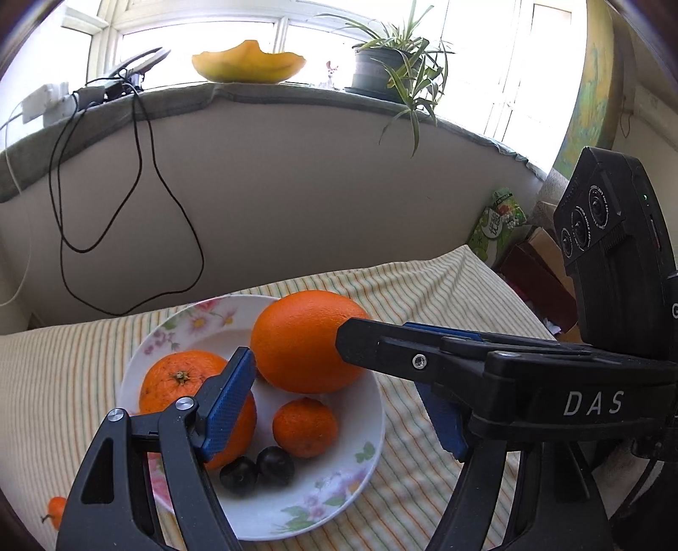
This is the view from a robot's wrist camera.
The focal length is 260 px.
Estimate the camera's range to the spot at pixel (131, 321). (in centimeters) Answer in a sentence. It's roughly 19.1 cm from the lens.
Is the small tangerine located at (305, 426) farther from the camera than the spot at pixel (528, 294), or is it the other way around? Tell me briefly. The spot at pixel (528, 294), I'd say.
Give the depth of the spot at pixel (397, 424) relative to the camera. (in centimeters) Tell me briefly. Around 17.5 cm.
Tell me by how much the spot at pixel (157, 171) is farther from the camera than the spot at pixel (209, 365). (in centimeters) Tell me briefly. Approximately 14.0 cm.
Depth-wise, the spot at pixel (287, 78) or the spot at pixel (311, 259): which comes first? Answer in a sentence. The spot at pixel (287, 78) is closer to the camera.
How far are the small tangerine located at (305, 426) and the spot at pixel (311, 259) from each other, in centimeters? Tell me briefly. Around 40.9 cm.
